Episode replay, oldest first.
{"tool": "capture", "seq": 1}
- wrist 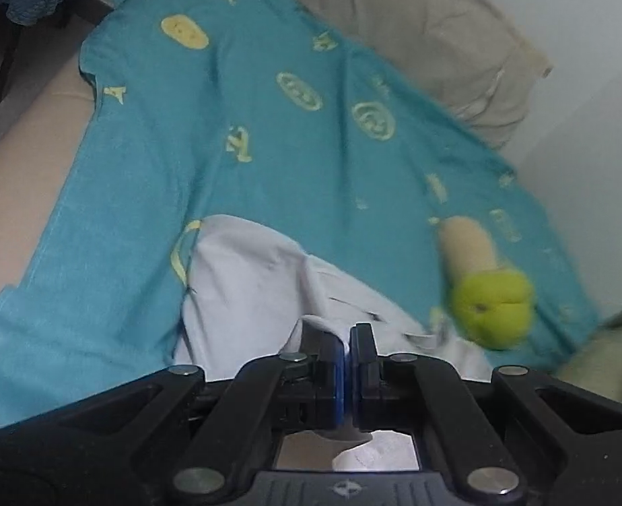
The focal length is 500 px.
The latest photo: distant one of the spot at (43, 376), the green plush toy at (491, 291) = the green plush toy at (491, 291)
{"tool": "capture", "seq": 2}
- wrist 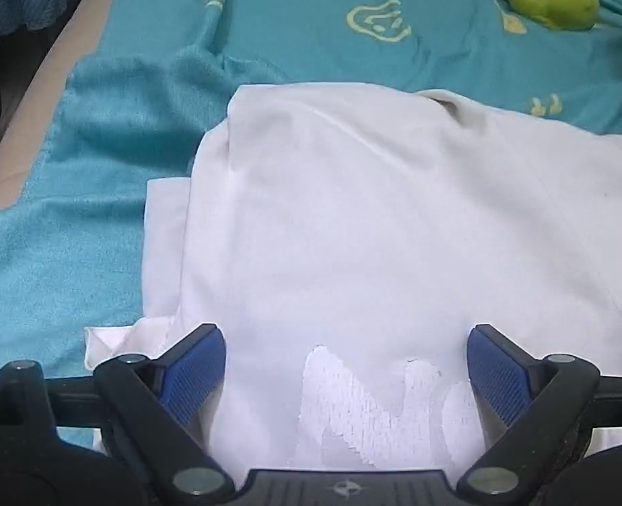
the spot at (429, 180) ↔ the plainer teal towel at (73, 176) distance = 20.2cm
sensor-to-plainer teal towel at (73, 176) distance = 27.2cm
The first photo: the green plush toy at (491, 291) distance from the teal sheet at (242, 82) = 42.2cm
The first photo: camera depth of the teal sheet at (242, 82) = 63.2cm
